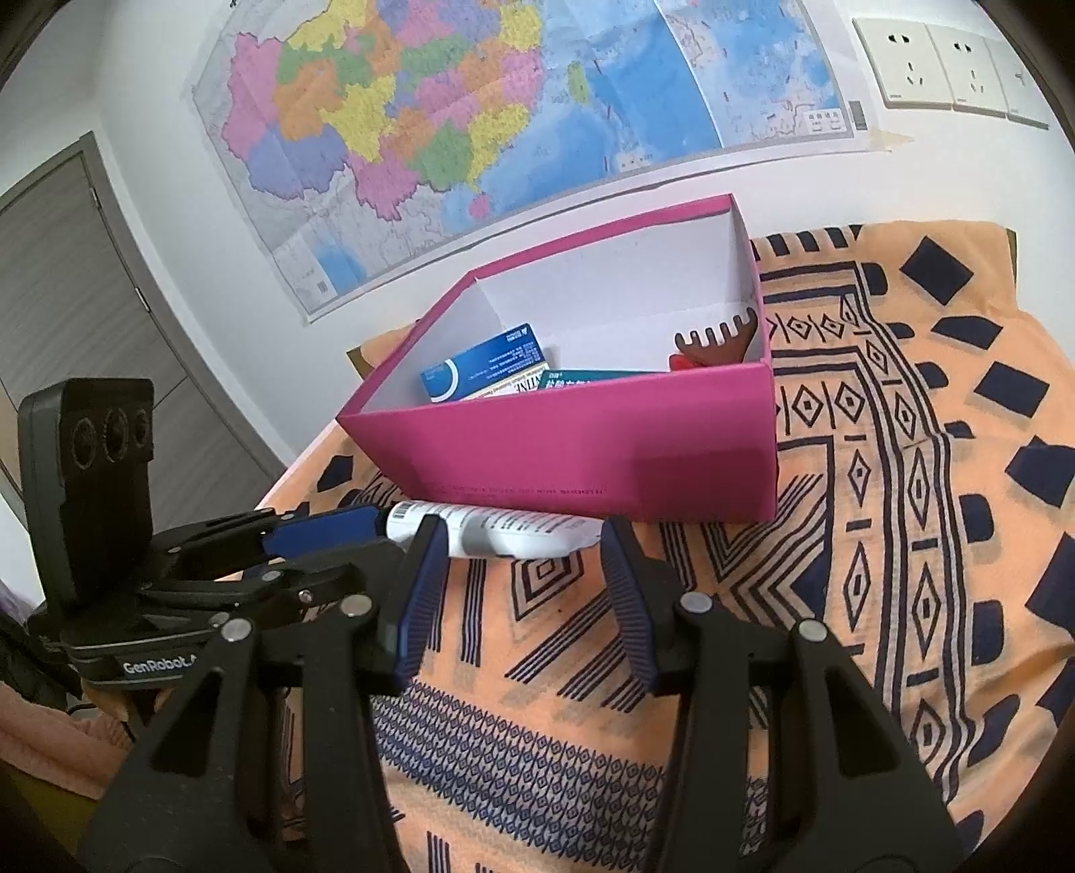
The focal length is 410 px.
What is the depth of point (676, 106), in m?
0.268
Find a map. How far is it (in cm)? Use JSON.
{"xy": [371, 131], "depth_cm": 40.6}
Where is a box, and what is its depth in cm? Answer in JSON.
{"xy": [662, 446], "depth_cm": 18.0}
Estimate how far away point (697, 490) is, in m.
0.193
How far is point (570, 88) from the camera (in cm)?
29.5
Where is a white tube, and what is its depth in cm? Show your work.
Position in the image: (479, 532)
Edge pixels: (491, 557), (495, 508)
Span in the image = √((495 − 491)² + (557 − 508)²) = 49 px
True span ≈ 1.7 cm
Depth = focal length × true span / span in the image = 410 × 1.7 / 49 = 14.2 cm
